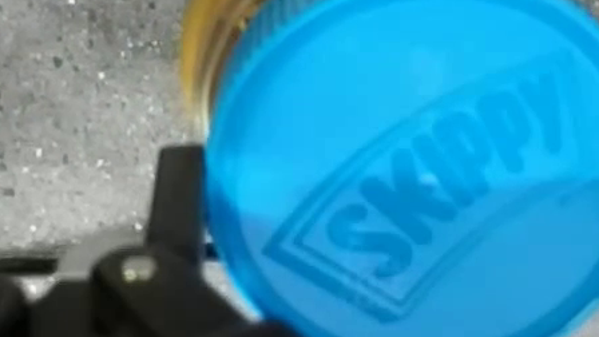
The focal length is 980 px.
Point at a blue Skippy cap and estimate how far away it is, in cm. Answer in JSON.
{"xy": [433, 149], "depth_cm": 15.1}
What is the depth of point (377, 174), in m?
0.15
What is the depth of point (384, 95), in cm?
14.8
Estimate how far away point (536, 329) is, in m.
0.16
